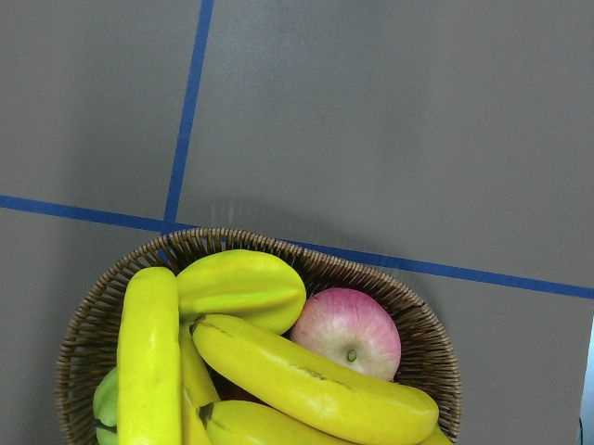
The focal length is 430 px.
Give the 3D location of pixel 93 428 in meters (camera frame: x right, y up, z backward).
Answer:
(-0.157, -0.160, -0.328)

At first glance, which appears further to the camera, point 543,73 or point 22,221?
point 543,73

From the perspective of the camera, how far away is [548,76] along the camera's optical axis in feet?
1.324

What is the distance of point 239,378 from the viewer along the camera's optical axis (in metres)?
0.270

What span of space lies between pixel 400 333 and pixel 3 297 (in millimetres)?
329

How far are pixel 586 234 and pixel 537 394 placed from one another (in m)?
0.158

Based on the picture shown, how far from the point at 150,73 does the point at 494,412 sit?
430 mm

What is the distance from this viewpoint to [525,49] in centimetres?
40.2

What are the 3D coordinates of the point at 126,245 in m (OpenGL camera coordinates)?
(-0.144, -0.020, -0.361)

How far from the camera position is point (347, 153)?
382 mm

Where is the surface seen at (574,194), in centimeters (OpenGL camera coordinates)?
(26.3, 2.5, -40.5)

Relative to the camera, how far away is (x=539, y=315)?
1.311 ft

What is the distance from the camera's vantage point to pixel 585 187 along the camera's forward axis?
0.406m

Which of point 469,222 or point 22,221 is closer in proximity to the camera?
point 22,221

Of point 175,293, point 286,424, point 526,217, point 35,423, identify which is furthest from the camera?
point 526,217

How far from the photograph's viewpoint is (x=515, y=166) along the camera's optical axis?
0.399m

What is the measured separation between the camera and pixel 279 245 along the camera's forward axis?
33.0 cm

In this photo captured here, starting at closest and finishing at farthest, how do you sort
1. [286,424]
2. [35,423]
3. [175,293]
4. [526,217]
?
[286,424], [175,293], [35,423], [526,217]

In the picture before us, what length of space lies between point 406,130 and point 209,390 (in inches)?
10.67

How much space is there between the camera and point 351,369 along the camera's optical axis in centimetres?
30.1

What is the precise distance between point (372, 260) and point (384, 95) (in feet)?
0.490

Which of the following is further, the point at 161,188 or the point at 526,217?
the point at 526,217

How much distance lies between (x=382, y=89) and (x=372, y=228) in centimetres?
12.6
